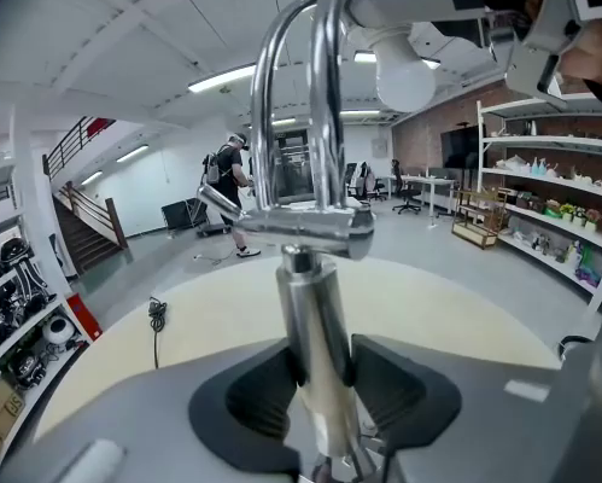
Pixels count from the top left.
Which has the larger depth value, point (368, 137) or point (461, 351)?
point (368, 137)
Which is nearer in depth, point (158, 228) or point (182, 103)?
Point (182, 103) is closer.
Range to point (190, 319)? Give it in centimeters.
It's roughly 39.2 centimetres from the lens.
Is point (200, 327) nearer the camera than point (202, 301) is?
yes
how far away is point (200, 327) from point (158, 228)
Give it in centimeters.
About 584.7 centimetres.
How much distance lies between point (368, 137) and point (190, 319), point to point? Give it in centimeters.
The distance is about 550.4 centimetres.
